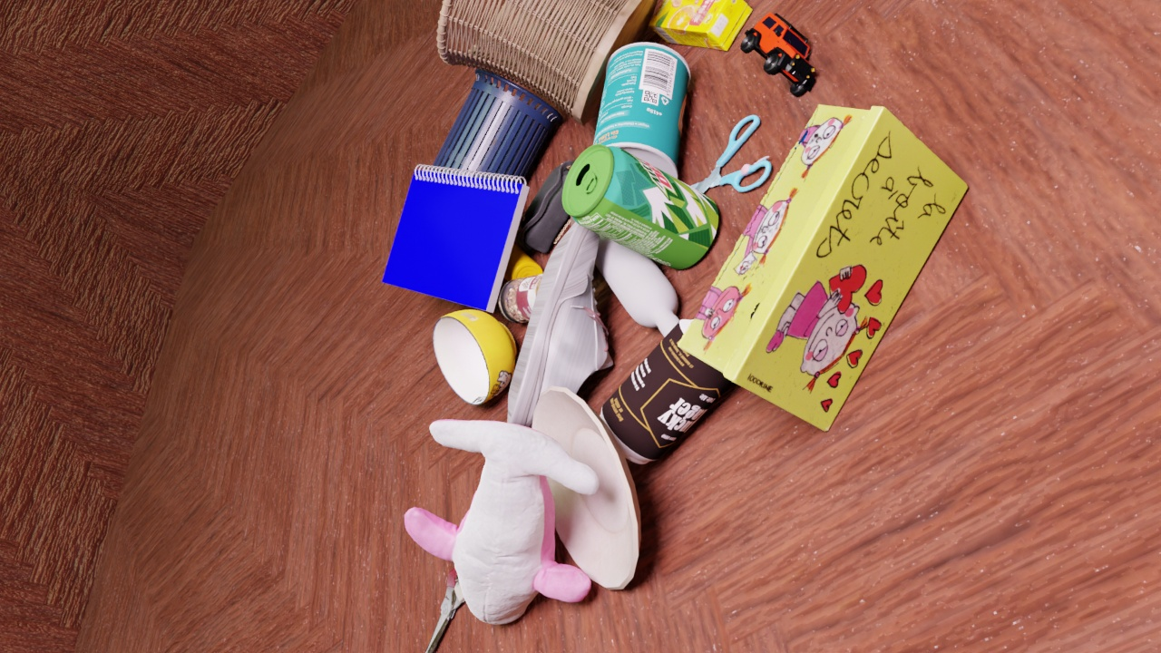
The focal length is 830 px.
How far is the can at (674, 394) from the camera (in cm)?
74.7
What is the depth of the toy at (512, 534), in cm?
79.0
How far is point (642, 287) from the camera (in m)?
0.829
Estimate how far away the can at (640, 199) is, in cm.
82.6
